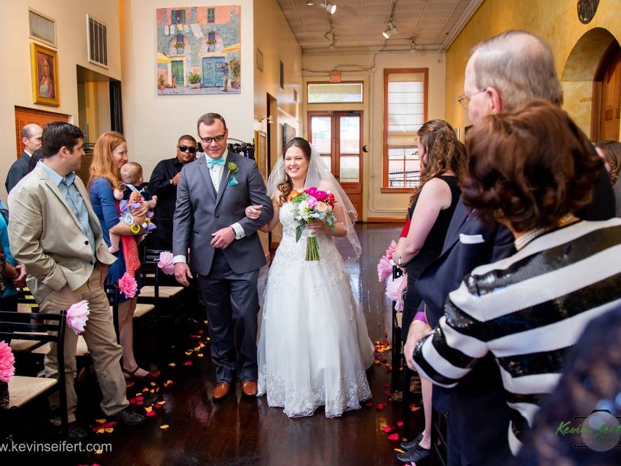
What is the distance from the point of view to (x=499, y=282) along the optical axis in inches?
35.8

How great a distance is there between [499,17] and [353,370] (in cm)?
729

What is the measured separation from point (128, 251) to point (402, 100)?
11837mm

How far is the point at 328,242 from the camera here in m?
3.46

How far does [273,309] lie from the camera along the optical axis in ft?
11.0

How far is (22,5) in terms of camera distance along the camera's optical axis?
5369 mm

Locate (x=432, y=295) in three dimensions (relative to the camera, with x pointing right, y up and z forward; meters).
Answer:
(0.31, -0.16, 1.28)

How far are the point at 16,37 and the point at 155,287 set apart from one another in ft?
10.5

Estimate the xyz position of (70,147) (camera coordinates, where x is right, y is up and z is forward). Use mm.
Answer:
(-1314, 468, 2810)

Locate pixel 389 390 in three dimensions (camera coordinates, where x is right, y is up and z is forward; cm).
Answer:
(55, -109, 356)

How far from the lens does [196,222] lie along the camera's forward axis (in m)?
3.52

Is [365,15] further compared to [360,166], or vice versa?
[360,166]

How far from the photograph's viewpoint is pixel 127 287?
3476 millimetres

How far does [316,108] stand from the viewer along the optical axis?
569 inches

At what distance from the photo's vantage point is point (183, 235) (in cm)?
349

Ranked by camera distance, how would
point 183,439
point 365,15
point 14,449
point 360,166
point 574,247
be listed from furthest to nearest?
point 360,166 → point 365,15 → point 183,439 → point 14,449 → point 574,247

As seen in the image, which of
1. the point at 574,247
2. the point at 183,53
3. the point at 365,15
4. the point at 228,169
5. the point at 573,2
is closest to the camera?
the point at 574,247

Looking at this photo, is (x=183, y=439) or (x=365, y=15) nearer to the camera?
(x=183, y=439)

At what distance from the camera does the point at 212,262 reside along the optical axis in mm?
3468

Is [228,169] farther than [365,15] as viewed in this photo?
No

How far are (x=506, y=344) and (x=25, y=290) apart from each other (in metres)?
3.52

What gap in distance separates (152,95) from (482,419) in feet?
24.6

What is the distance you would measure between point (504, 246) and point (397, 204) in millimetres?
13621
